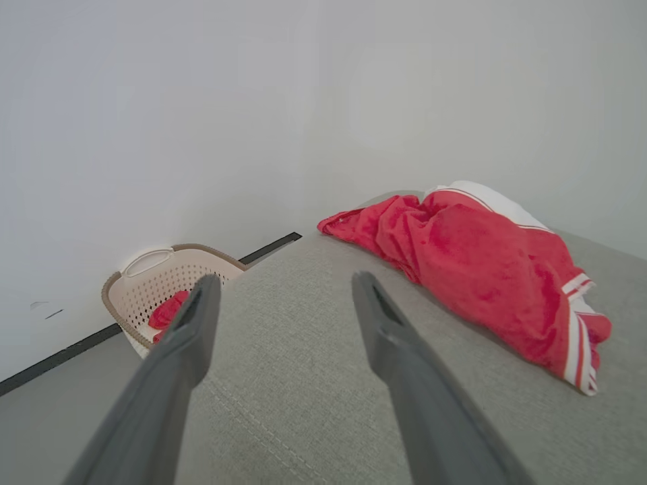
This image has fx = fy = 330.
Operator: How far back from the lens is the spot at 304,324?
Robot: About 11.3 inches.
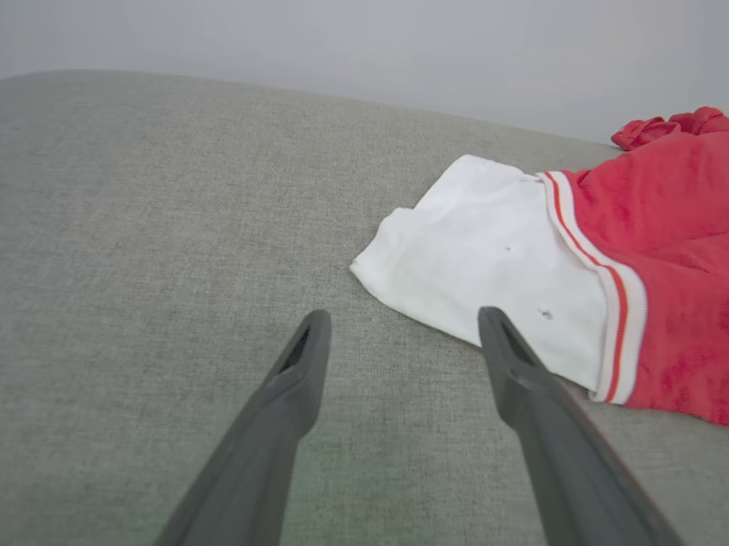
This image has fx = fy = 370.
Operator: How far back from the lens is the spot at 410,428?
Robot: About 5.8 inches.
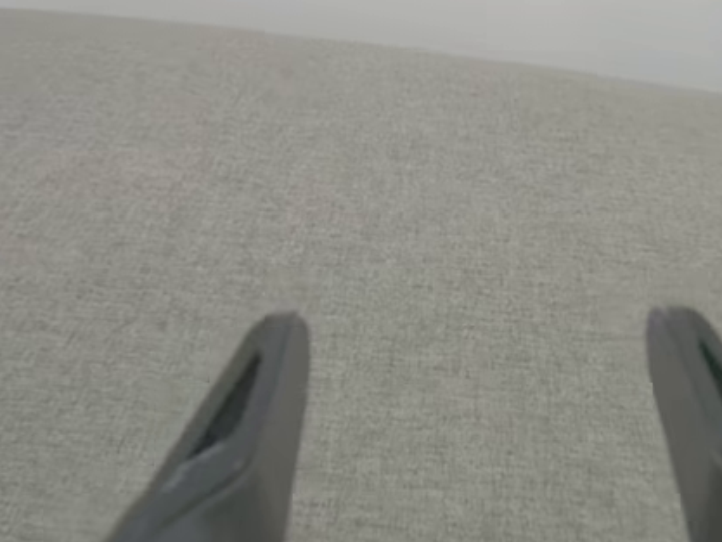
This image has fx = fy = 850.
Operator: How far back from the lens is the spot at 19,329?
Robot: About 10.2 inches.
